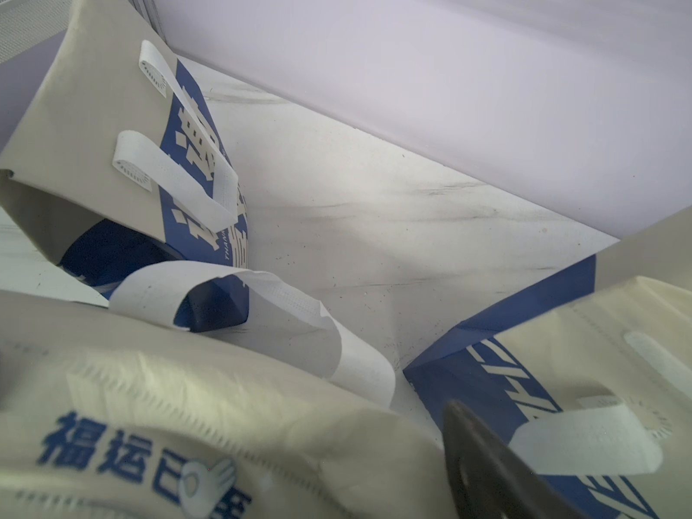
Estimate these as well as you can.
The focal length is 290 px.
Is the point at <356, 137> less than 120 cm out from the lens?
Yep.
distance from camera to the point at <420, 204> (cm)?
The point at <420, 204> sits about 47.4 cm away.
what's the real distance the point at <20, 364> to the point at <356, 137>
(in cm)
Approximately 51.8 cm.
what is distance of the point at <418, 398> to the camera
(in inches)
It's 13.7 in away.
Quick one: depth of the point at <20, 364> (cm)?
6.2 cm or so.
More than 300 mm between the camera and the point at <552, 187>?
Yep.
